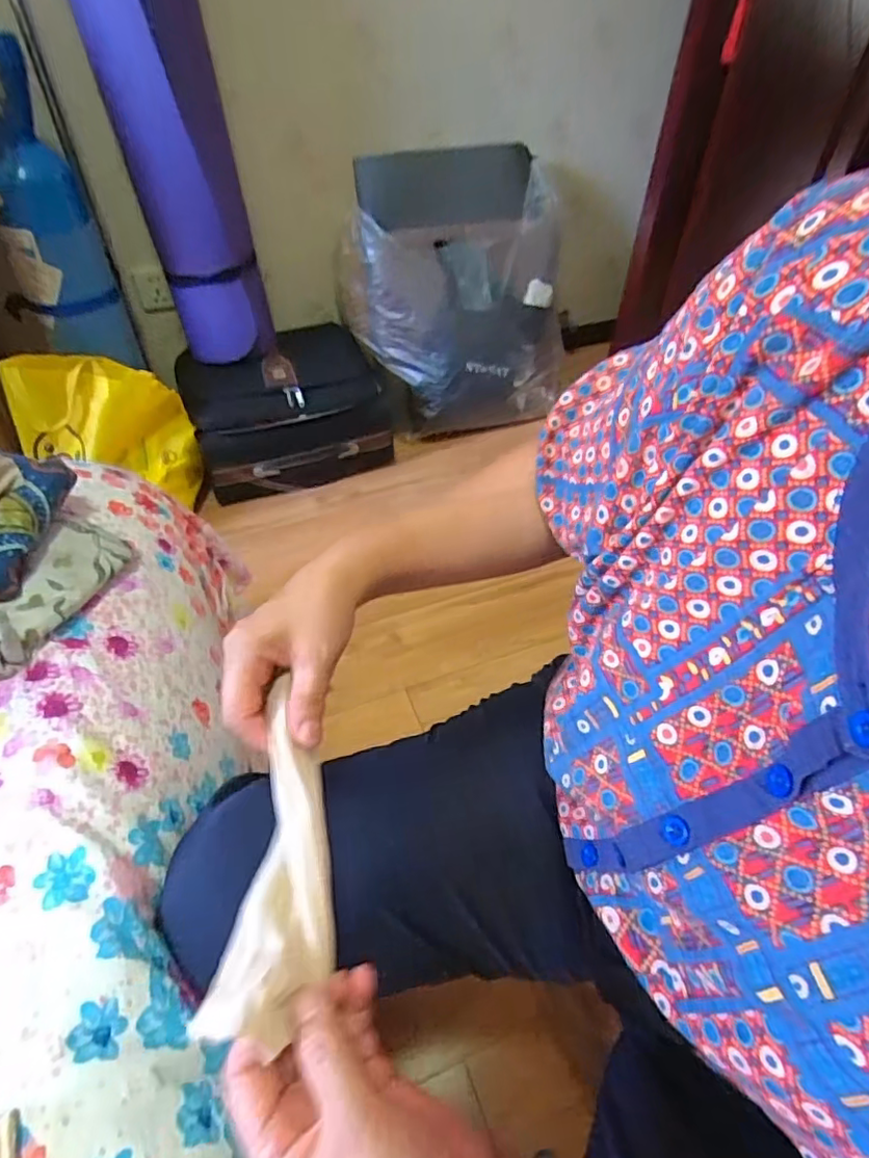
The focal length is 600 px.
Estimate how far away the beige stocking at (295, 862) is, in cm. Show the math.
Edges: (288, 677), (200, 1043)
True span ≈ 19.9 cm
Span in pixels = √((288 − 200)² + (1043 − 677)²) = 376 px
Distance = focal length × true span ÷ span in pixels = 600 × 19.9 ÷ 376 = 31.8 cm
